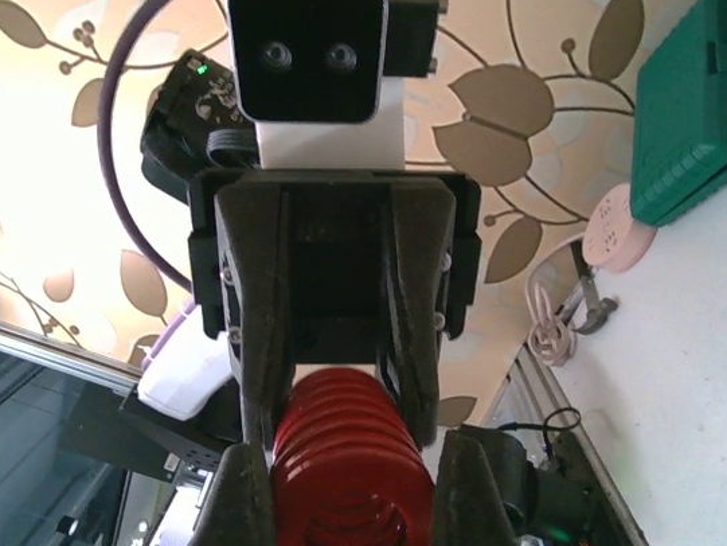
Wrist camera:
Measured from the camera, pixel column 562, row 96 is 26.1 in away.
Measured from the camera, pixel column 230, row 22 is 5.5 in away.
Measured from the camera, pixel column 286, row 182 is 6.4 in away.
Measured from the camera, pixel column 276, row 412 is 4.6 in away.
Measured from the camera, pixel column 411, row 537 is 3.3 in away.
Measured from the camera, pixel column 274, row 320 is 5.1 in away.
